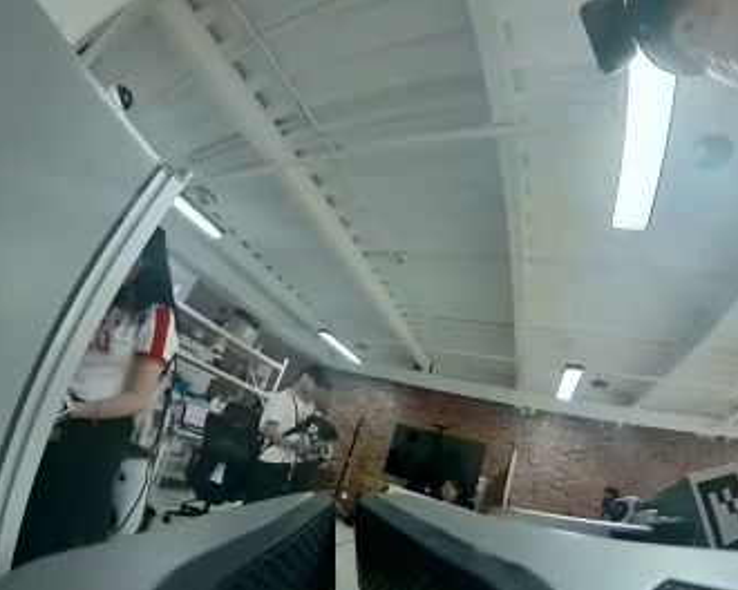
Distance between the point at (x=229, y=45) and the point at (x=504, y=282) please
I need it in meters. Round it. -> Around 2.81 meters.
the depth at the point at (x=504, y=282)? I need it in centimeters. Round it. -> Around 302 centimeters.
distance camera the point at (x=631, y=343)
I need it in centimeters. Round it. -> Around 311 centimeters.
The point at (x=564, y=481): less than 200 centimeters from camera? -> Nope.
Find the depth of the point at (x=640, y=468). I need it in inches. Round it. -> Around 142 inches.
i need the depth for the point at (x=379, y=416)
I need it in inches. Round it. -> Around 210 inches.
